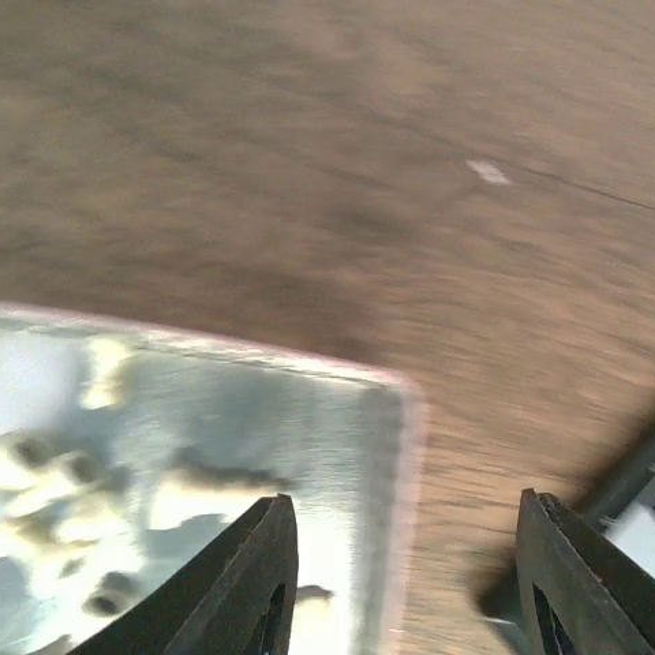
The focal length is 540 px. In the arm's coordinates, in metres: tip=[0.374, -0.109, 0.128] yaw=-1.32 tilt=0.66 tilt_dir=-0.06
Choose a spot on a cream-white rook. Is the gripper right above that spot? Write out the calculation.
Cream-white rook: at (74, 474)
Spot straight below the gripper: (338, 479)
Gap right in the image ~ -0.089 m
Gap up in the image ~ 0.004 m
Image right, in the arm's axes = (cos(yaw), sin(yaw)) = (cos(-1.32), sin(-1.32)) = (0.248, -0.969)
Image up, in the arm's axes = (-sin(yaw), cos(yaw)) = (0.969, 0.248)
Move = gap right * image right + gap up * image up = -0.089 * (0.248, -0.969) + 0.004 * (0.969, 0.248) = (-0.018, 0.087) m
New position = tip + move = (0.374, -0.109) + (-0.018, 0.087) = (0.356, -0.022) m
Length of the move = sqrt((-0.018)**2 + 0.087**2) = 0.089 m
Lined up (within 0.02 m)? 0.089 >= 0.02, so no
